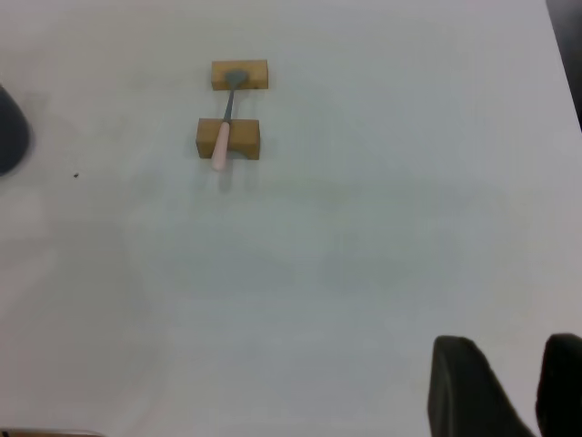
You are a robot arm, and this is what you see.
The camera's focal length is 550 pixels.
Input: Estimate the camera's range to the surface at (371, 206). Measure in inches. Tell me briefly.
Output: Depth: 21.3in.
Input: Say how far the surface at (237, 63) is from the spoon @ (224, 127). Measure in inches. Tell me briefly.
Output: 4.2in
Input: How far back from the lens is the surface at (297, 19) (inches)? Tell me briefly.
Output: Close to 26.1in.
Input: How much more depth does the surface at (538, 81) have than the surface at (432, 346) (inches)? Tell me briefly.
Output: Close to 5.9in.
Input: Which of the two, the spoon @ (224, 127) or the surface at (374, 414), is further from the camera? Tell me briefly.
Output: It's the spoon @ (224, 127).
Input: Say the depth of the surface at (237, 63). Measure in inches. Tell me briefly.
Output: I'd estimate 24.0in.
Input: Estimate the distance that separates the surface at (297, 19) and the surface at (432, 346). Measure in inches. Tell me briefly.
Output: My estimate is 16.2in.
